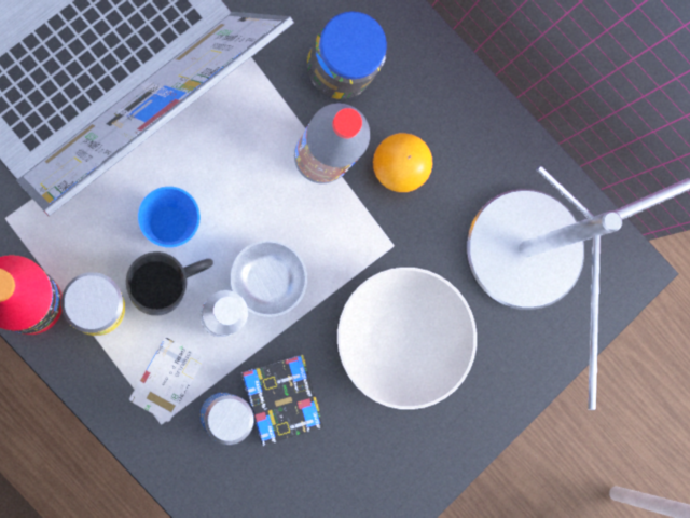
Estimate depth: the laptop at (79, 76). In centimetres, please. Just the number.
140

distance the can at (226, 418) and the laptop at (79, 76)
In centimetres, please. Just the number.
45

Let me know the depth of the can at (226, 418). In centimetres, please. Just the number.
127

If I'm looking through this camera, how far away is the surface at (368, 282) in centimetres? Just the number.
138

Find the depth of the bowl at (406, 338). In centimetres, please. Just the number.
145

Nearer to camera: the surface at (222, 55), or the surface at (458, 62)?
surface at (222, 55)

